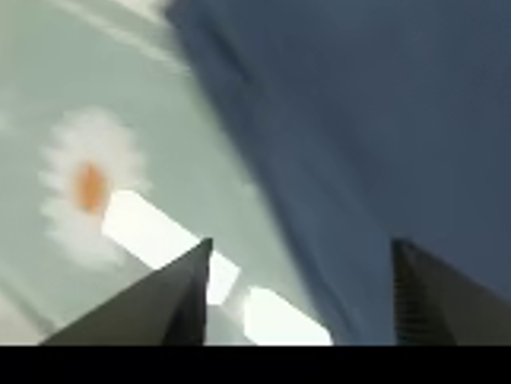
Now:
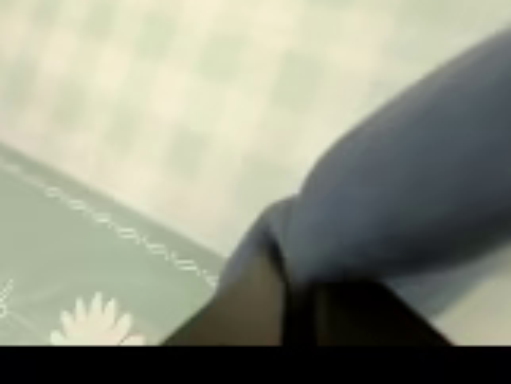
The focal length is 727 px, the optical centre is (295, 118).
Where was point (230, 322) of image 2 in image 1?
on the gripper
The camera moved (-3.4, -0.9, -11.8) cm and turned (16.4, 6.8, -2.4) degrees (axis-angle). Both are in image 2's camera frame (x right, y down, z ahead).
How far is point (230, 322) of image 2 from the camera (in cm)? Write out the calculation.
In image 1: it moves with the camera, so can't triangulate
Depth ≈ 13.9 cm
